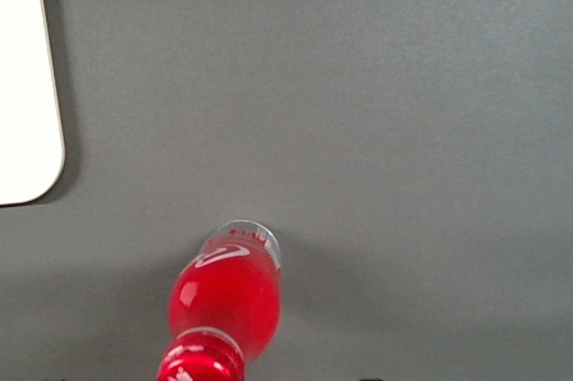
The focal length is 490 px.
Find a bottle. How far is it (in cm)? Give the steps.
Pixel: (225, 297)
Endpoints: (169, 316), (273, 333)
Size in pixels = √((273 - 169)² + (333 - 316)²) = 105 px
True size ≈ 4.5 cm
Distance = focal length × true size / size in pixels = 490 × 4.5 / 105 = 21.0 cm
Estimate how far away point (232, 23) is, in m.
0.308
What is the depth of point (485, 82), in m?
0.305
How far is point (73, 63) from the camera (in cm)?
31.8
